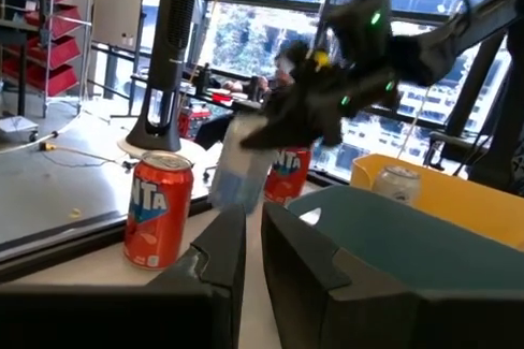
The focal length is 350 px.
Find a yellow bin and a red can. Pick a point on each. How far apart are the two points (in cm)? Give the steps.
Yellow bin: at (498, 215), depth ~ 57.4 cm
Red can: at (162, 175), depth ~ 35.8 cm
Offset across the image ~ 53.3 cm
Depth offset = 57.4 - 35.8 = 21.6 cm
Total distance = sqrt(offset across the image**2 + depth offset**2) = sqrt(53.3**2 + 21.6**2) = 57.5 cm
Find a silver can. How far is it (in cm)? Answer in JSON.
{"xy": [396, 183], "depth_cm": 52.3}
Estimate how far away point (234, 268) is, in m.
0.065
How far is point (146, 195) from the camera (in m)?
0.362
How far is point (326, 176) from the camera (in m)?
0.862
